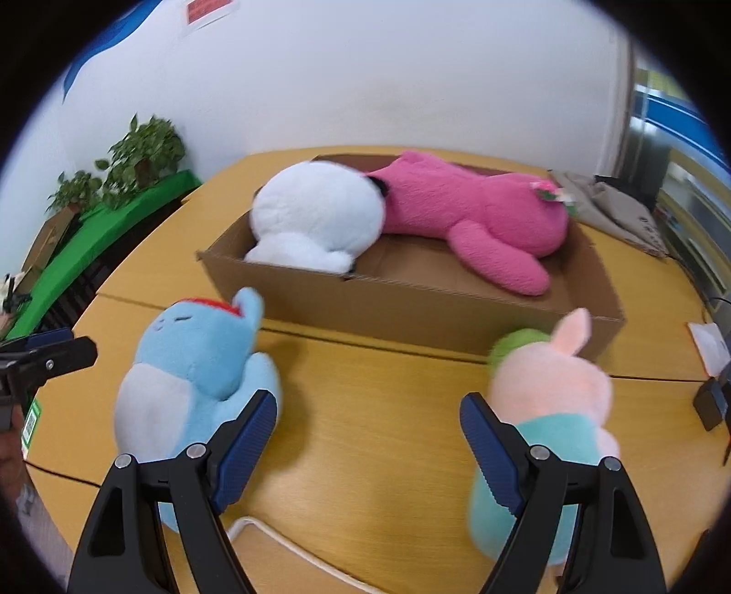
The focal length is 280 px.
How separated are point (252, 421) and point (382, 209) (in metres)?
0.284

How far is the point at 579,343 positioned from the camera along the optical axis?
0.533 feet

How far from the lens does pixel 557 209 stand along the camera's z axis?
271 millimetres

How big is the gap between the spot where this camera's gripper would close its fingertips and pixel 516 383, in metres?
0.103

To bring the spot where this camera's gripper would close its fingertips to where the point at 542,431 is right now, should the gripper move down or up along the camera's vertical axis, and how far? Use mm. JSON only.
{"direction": "down", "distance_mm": 30}

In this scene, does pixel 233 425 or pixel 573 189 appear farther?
pixel 573 189

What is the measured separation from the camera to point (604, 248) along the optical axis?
1.296 feet

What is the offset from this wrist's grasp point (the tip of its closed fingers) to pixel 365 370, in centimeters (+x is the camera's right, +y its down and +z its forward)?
(-0.3, 1.4, 13.0)

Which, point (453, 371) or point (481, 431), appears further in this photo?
point (453, 371)

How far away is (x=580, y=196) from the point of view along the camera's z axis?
483 millimetres

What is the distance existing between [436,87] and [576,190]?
50.2 centimetres

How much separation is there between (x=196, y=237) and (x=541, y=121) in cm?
100.0

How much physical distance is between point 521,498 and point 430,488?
0.151 meters

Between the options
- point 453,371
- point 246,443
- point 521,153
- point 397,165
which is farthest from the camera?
point 521,153

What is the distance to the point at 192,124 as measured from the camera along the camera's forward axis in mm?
798

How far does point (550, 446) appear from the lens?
0.121 m

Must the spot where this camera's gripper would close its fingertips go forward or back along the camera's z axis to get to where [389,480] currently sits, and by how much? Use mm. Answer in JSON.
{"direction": "forward", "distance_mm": 62}

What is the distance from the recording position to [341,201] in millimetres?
274

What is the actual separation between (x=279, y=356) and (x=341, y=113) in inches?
33.27

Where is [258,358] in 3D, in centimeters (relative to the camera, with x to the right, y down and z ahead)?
(-8.9, 3.5, 21.6)

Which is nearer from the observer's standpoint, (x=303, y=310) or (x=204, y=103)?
(x=303, y=310)

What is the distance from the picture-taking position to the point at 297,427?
22.4 centimetres

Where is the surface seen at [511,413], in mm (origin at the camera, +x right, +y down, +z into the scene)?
(90, 60, 152)

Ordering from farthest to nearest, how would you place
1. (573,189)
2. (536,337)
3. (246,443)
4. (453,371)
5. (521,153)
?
1. (521,153)
2. (573,189)
3. (453,371)
4. (536,337)
5. (246,443)

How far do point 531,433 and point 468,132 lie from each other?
89.1cm

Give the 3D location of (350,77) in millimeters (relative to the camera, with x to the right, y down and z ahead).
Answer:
(-53, -743, 641)

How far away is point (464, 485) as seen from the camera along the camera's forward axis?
182mm
